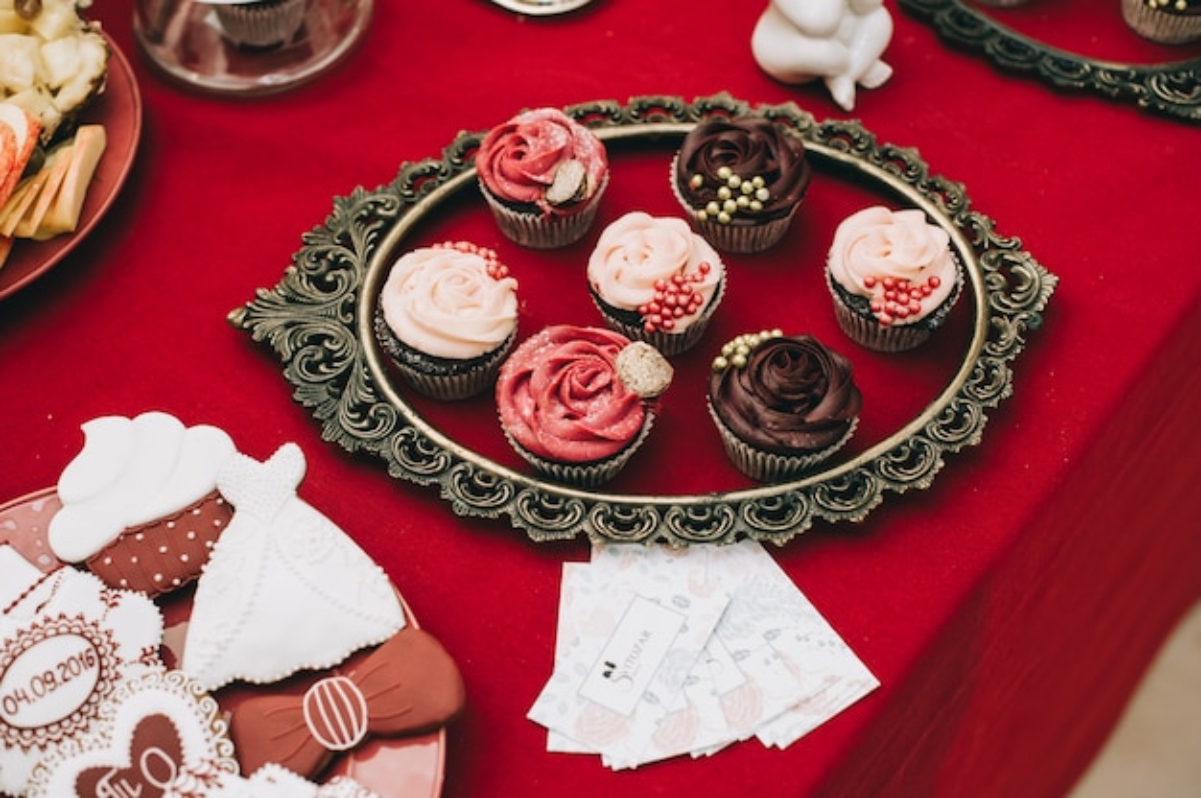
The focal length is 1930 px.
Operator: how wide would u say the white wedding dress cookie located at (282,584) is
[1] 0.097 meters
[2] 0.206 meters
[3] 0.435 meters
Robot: [1]
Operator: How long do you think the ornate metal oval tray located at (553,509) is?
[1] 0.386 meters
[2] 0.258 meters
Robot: [1]
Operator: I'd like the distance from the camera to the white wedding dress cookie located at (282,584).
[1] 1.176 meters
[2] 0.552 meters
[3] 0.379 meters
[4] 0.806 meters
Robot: [4]
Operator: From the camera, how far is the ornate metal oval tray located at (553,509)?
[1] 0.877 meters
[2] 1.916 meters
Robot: [1]
